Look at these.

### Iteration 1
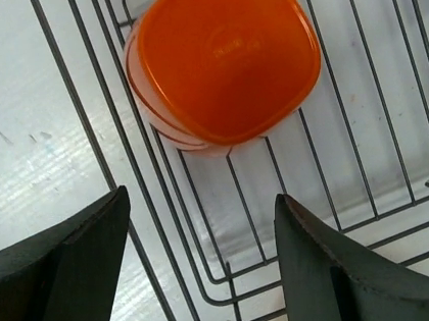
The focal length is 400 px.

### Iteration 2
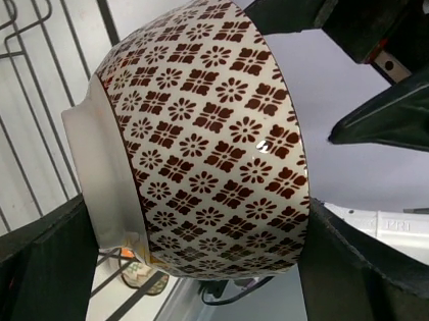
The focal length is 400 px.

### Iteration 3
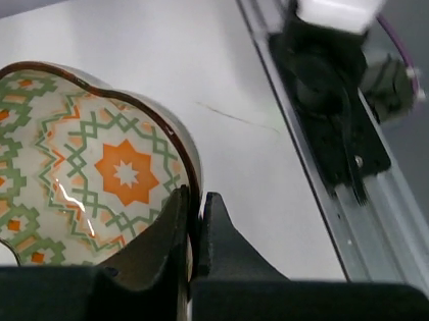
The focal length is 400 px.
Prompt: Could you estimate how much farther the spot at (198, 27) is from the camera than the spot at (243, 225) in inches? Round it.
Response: 4

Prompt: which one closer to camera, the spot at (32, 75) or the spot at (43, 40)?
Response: spot at (32, 75)

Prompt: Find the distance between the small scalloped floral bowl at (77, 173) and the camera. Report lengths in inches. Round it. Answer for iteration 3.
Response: 7

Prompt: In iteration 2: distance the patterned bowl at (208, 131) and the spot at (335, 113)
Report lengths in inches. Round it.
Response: 27

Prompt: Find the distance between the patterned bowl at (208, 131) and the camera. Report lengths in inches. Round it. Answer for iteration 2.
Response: 4

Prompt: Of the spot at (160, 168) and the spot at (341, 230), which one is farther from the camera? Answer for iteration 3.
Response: spot at (341, 230)

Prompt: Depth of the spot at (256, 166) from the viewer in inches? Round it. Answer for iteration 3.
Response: 16

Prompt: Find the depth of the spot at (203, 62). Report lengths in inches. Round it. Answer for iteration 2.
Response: 4

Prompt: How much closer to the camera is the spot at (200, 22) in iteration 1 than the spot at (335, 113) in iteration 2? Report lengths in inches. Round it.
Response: 22

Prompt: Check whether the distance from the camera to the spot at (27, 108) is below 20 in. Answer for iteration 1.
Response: Yes

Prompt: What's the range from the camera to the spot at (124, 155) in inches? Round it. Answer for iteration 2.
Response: 4

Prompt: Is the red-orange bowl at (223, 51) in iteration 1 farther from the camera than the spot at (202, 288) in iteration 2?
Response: No

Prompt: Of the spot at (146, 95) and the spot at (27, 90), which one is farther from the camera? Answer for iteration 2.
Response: spot at (27, 90)

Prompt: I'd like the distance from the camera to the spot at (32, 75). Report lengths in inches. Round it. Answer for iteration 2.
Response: 15

